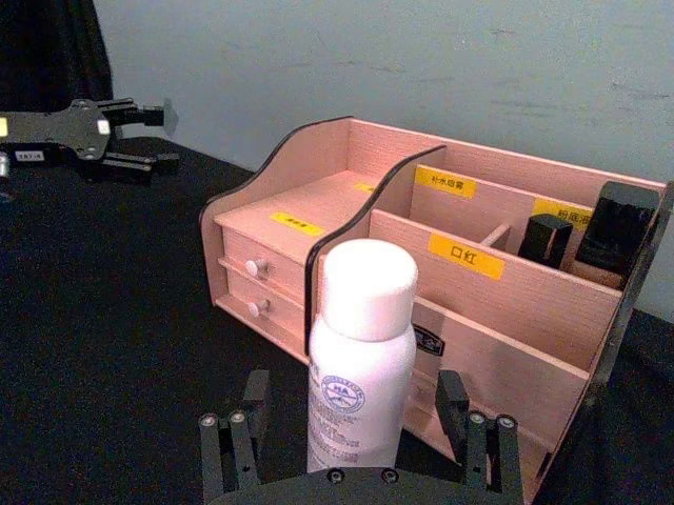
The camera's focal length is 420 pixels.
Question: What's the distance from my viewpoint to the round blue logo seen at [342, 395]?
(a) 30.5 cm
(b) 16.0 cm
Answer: (b)

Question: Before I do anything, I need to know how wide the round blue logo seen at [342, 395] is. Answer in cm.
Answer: 1.8 cm

